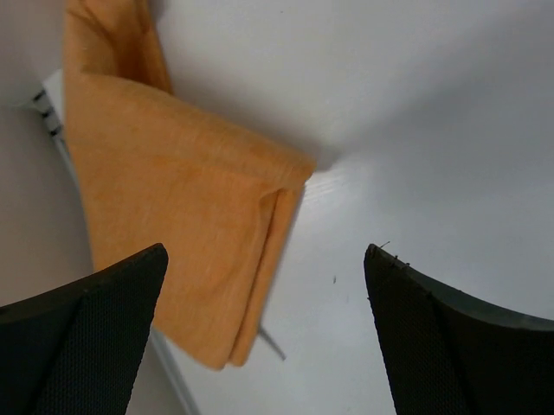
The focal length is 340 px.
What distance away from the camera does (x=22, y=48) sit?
0.41 meters

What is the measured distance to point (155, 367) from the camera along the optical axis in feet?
1.77

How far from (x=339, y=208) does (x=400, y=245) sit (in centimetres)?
7.3

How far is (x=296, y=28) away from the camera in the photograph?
34.1 cm

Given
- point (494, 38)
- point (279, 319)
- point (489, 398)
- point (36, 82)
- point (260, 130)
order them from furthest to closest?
1. point (36, 82)
2. point (279, 319)
3. point (260, 130)
4. point (494, 38)
5. point (489, 398)

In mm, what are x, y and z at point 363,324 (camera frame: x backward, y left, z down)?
(-390, -99, 131)

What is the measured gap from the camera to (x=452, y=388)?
73mm

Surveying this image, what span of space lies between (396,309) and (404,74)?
0.908 feet

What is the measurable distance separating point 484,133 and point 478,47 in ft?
0.25

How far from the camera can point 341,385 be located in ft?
1.37

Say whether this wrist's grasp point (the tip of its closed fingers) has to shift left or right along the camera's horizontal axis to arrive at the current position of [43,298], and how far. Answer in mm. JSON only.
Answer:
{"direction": "left", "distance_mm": 55}

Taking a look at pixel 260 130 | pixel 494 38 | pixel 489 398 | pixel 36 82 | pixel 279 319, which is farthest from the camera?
pixel 36 82

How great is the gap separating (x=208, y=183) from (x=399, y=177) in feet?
0.68

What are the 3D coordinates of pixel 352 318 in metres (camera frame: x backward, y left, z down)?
(-0.393, -0.088, 0.125)

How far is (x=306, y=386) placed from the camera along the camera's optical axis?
43.5 centimetres

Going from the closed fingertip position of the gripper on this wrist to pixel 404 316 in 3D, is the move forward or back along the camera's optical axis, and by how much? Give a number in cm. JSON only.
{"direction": "back", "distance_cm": 5.0}

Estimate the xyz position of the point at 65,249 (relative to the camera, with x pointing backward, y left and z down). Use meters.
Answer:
(-0.492, 0.309, 0.057)

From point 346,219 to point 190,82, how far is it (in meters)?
0.24

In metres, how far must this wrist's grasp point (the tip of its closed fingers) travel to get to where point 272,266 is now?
0.25

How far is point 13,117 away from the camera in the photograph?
1.613 ft

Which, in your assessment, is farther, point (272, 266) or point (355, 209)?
point (272, 266)

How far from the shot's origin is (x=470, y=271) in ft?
1.08

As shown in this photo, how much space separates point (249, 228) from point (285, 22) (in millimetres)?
217

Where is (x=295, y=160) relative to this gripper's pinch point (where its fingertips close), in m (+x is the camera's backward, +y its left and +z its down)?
(-0.161, -0.023, -0.062)

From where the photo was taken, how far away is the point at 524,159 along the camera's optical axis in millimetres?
300

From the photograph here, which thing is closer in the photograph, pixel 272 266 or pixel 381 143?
pixel 381 143

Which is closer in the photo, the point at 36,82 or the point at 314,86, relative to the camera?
the point at 314,86
